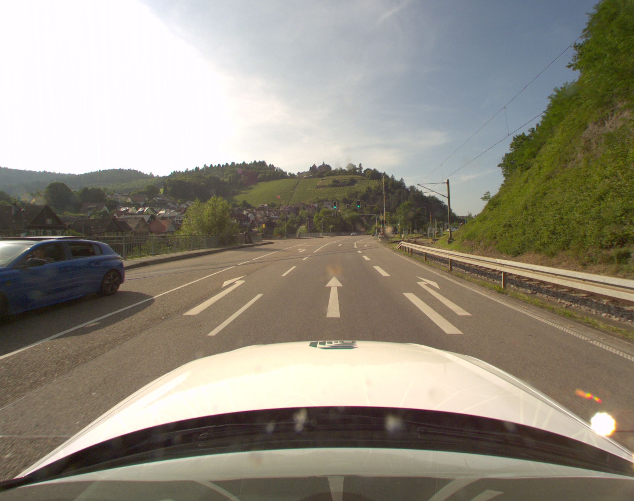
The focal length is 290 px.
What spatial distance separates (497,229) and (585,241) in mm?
8536

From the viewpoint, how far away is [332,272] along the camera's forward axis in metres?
11.2

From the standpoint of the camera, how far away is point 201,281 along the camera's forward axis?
9553mm

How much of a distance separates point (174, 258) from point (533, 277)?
1654cm

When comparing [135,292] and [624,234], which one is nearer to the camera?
[135,292]

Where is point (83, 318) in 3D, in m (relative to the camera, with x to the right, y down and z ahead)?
(-4.26, 1.22, 5.55)

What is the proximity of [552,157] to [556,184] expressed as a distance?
30.4 feet

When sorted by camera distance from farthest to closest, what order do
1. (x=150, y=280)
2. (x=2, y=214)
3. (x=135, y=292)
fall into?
(x=2, y=214) > (x=150, y=280) > (x=135, y=292)

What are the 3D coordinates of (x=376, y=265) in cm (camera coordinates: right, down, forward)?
(289, 68, 1375)

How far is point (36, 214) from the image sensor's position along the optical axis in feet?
225

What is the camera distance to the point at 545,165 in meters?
25.6

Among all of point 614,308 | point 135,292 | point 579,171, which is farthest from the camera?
point 579,171

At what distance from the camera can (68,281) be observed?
6.14m

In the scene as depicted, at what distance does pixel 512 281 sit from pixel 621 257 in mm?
5696

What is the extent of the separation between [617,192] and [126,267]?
1859 cm

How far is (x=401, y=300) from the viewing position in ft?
21.7

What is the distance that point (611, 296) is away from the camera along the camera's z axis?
173 inches

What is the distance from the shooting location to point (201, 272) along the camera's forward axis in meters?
11.9

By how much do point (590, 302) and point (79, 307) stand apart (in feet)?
35.6

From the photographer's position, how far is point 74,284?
630 cm

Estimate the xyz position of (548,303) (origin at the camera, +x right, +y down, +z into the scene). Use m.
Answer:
(5.19, 1.15, 6.31)

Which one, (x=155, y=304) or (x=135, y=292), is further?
(x=135, y=292)

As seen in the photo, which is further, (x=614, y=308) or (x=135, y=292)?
(x=135, y=292)
